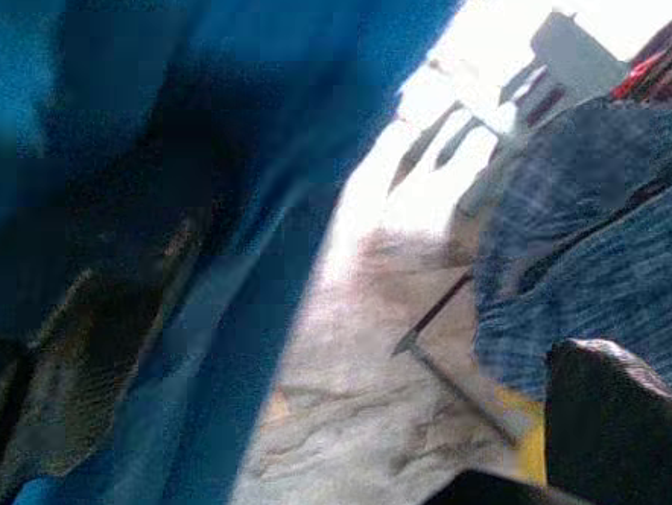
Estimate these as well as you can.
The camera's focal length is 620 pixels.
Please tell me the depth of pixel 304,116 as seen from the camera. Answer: 84 mm
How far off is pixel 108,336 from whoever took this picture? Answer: 61 mm
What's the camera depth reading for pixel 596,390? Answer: 91 mm
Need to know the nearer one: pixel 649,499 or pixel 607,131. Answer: pixel 649,499
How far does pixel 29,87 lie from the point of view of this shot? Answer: 69 mm
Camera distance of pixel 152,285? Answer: 60 mm
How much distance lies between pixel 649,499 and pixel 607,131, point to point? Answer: 825 mm
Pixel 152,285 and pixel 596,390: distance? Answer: 67 mm
